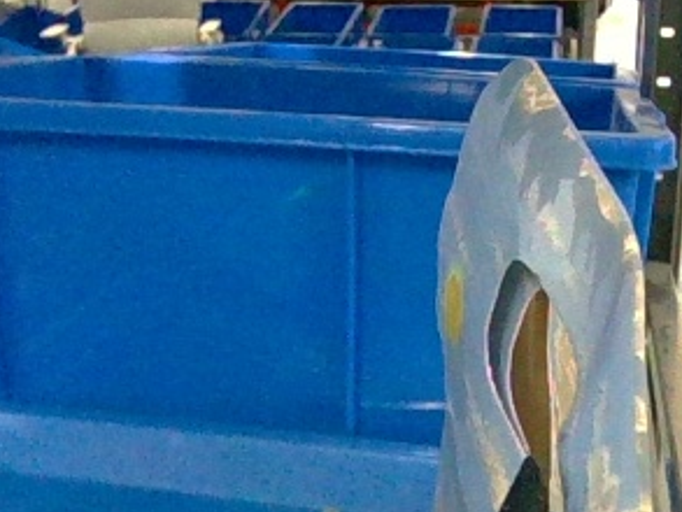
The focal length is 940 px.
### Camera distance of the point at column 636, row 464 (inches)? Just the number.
3.0

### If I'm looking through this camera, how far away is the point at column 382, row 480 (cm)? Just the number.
43.4

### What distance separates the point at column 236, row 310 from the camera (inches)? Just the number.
18.0

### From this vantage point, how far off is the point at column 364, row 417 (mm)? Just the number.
452

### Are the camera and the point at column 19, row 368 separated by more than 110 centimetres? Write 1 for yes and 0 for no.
0

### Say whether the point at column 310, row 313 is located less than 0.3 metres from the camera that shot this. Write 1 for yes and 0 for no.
0

